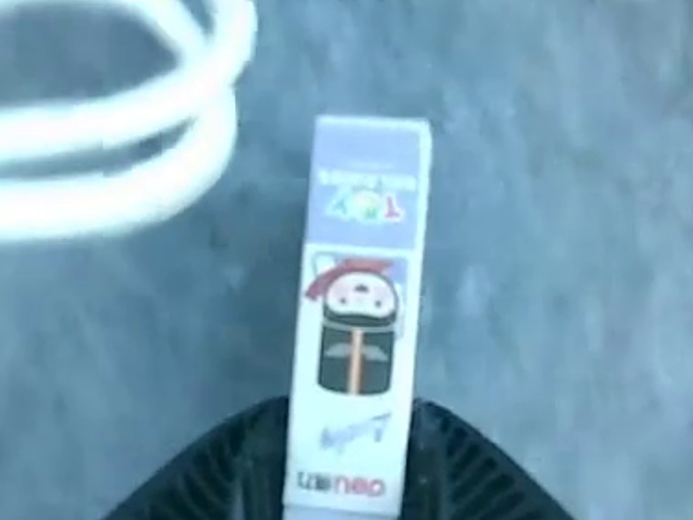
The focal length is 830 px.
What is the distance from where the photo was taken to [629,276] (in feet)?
0.453

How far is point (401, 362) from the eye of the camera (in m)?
0.110

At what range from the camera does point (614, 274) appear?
13.8cm

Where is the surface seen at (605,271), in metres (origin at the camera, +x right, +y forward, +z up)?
(0.044, 0.138, -0.002)

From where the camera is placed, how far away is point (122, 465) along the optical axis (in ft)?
0.478

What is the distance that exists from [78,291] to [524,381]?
0.078 metres

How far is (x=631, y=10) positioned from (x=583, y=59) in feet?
0.037

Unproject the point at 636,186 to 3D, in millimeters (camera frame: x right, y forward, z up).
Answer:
(49, 137, 12)

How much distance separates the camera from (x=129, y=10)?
0.450 feet

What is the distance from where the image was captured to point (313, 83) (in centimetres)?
13.9

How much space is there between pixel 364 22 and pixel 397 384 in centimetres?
6.3

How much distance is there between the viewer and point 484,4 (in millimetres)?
137

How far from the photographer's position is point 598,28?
13.6 cm

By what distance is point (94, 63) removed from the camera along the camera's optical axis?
0.141 meters

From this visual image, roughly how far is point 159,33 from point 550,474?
0.099 meters

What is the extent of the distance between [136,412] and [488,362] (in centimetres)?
6.1

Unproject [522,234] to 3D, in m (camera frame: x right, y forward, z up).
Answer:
(0.030, 0.138, 0.004)

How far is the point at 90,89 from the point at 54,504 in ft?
0.235
